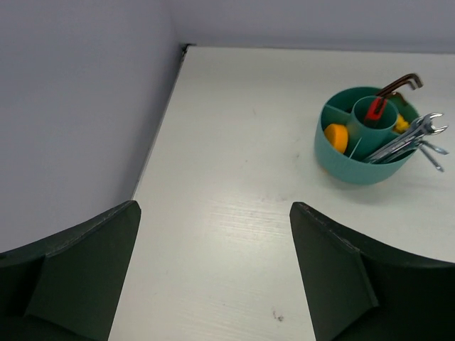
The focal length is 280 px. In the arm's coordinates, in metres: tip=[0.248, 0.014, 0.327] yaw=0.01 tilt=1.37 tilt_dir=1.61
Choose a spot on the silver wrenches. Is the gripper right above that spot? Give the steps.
Silver wrenches: pixel (408, 136)
Going straight down, the gripper lands at: (248, 281)
Offset right in the picture ≈ 0.239 m
Offset up in the picture ≈ 0.178 m
Picture right, in the arm's axes = (cos(yaw), sin(yaw)) = (cos(0.01), sin(0.01)) = (1.000, 0.010)
Picture up, in the arm's axes = (-sin(yaw), cos(yaw)) = (-0.010, 1.000)
Move = offset right * picture right + offset up * picture up = 0.239 * (1.000, 0.010) + 0.178 * (-0.010, 1.000) = (0.237, 0.180) m
Target = tip + move = (0.248, 0.014) + (0.237, 0.180) = (0.485, 0.194) m
Length of the move = sqrt(0.237^2 + 0.180^2) = 0.298 m
Lined up (within 0.02 m)? 0.298 >= 0.02, so no
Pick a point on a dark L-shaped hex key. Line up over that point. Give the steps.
Dark L-shaped hex key: pixel (398, 82)
Going straight down, the gripper lands at: (248, 281)
Offset right in the picture ≈ 0.252 m
Offset up in the picture ≈ 0.278 m
Picture right, in the arm's axes = (cos(yaw), sin(yaw)) = (cos(0.01), sin(0.01)) = (1.000, 0.010)
Picture up, in the arm's axes = (-sin(yaw), cos(yaw)) = (-0.010, 1.000)
Move = offset right * picture right + offset up * picture up = 0.252 * (1.000, 0.010) + 0.278 * (-0.010, 1.000) = (0.249, 0.281) m
Target = tip + move = (0.248, 0.014) + (0.249, 0.281) = (0.497, 0.295) m
Length of the move = sqrt(0.249^2 + 0.281^2) = 0.375 m
Already lined up (within 0.02 m)? 0.375 >= 0.02, so no
